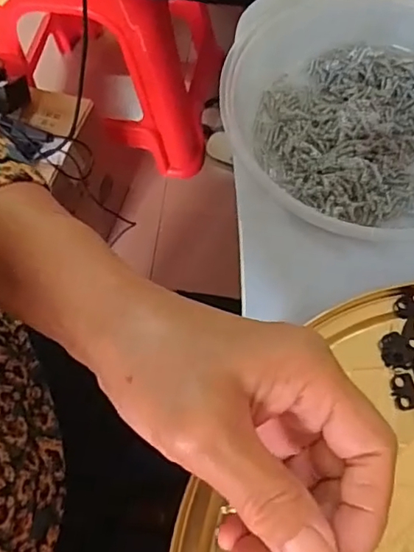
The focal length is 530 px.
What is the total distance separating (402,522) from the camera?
0.876 feet

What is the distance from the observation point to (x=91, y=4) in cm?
77.6

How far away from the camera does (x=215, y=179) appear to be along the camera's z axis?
1.118m

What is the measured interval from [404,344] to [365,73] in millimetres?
180

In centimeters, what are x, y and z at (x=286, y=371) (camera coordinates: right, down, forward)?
(3.0, 3.3, 19.4)

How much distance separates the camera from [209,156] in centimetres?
112.0

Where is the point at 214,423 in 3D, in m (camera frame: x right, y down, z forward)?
(0.004, 0.047, 0.187)

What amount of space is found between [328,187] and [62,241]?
0.526ft

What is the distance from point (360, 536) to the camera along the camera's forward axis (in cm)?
18.9

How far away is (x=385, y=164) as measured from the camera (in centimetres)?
32.0

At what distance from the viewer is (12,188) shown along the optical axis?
0.917ft

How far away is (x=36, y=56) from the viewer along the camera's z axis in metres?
1.248

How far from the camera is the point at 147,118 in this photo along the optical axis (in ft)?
3.357

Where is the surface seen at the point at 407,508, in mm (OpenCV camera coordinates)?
(100, 112, 268)
